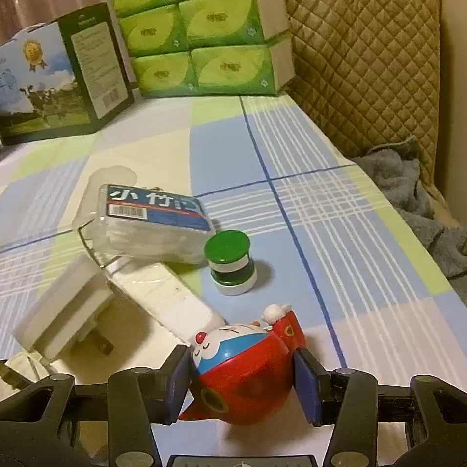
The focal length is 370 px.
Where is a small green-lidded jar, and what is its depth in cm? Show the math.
Location: (227, 252)
Endpoints: (223, 231), (237, 294)
Apparent span = √((237 − 223)² + (294 − 231)²) = 65 px
Physical span ≈ 4.4 cm
Distance = focal length × physical span / apparent span = 370 × 4.4 / 65 = 25.0 cm
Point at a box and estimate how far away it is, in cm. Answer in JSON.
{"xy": [58, 79], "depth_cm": 46.5}
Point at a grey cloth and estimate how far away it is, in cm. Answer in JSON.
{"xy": [391, 165], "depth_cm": 70.5}
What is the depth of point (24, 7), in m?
1.004
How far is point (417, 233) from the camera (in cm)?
58.3
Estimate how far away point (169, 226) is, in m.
0.249
